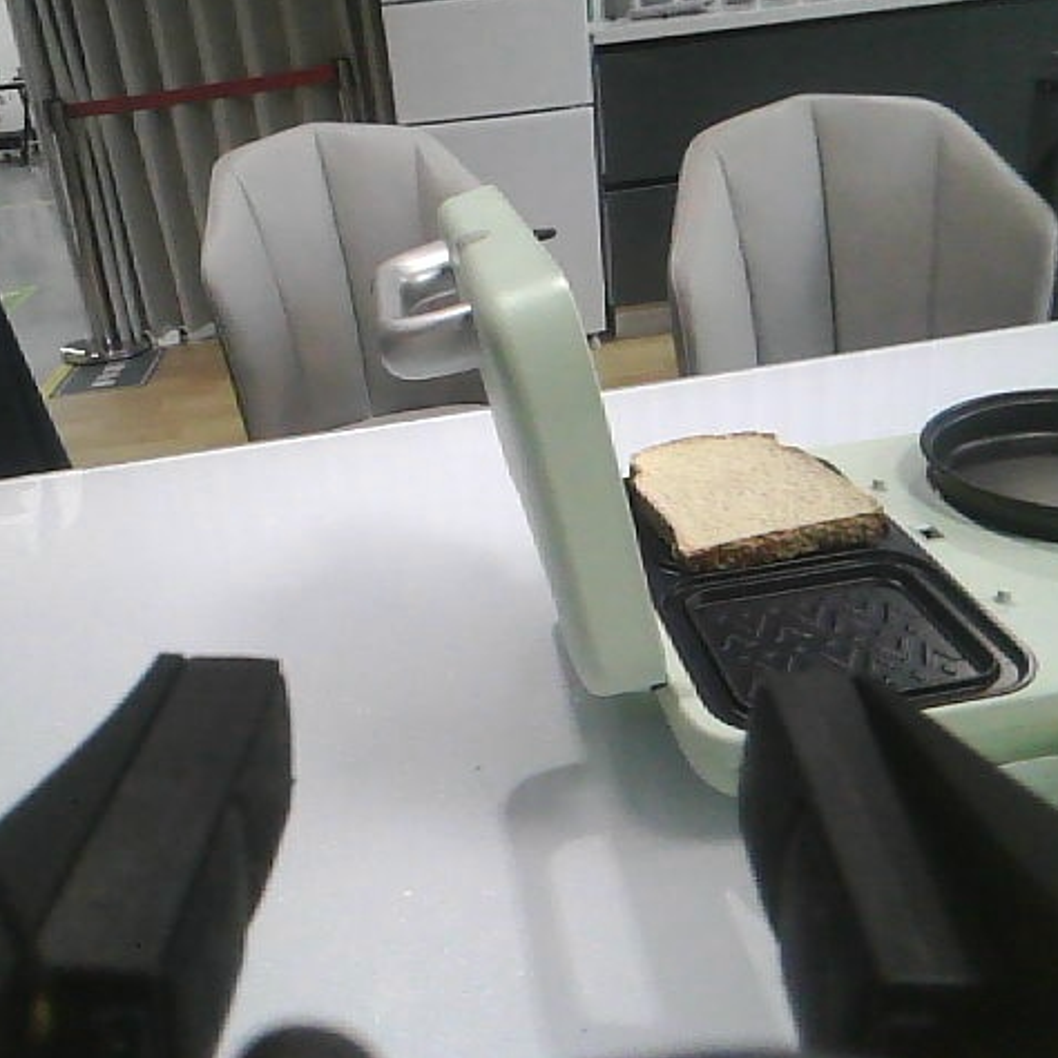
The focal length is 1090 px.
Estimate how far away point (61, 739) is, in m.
0.57
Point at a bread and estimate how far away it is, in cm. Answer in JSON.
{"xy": [735, 501], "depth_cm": 57.9}
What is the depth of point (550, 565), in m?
0.39
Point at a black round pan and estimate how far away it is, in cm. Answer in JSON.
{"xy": [1054, 463], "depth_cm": 61.9}
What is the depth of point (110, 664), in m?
0.63
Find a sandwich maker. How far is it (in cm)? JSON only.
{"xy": [1010, 635], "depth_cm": 46.1}
